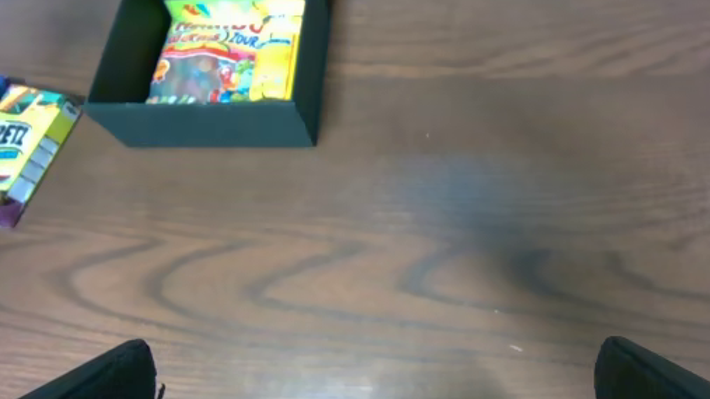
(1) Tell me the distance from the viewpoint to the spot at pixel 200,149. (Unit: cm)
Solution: Estimated at 47.4 cm.
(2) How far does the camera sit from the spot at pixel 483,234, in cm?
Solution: Its depth is about 39.7 cm.
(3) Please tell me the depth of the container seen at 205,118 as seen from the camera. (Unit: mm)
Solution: The camera is 412 mm from the container seen at 205,118.
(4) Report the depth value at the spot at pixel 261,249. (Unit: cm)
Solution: 42.0 cm from the camera.
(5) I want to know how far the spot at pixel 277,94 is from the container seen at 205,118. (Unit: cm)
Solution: About 8.2 cm.
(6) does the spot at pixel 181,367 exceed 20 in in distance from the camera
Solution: no
